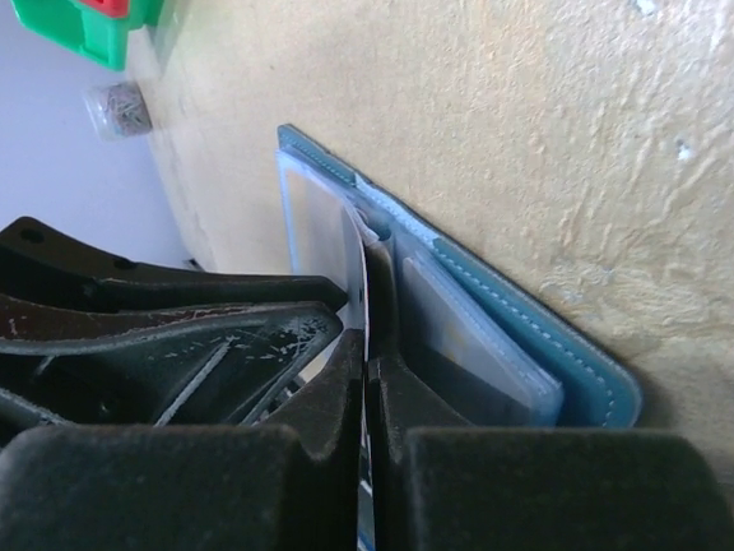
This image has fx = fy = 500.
1. Would the point at (259, 123) be farther from the viewpoint than the point at (331, 61)? Reply YES or NO.
YES
2. For this image, determine the depth of the point at (251, 268).
The point at (251, 268) sits about 13.8in away.
3. Along the viewing direction, how far away is the point at (566, 278)?
Close to 3.7in.
4. Compute the depth of the point at (116, 392) in camera coordinates.
6.3in from the camera.
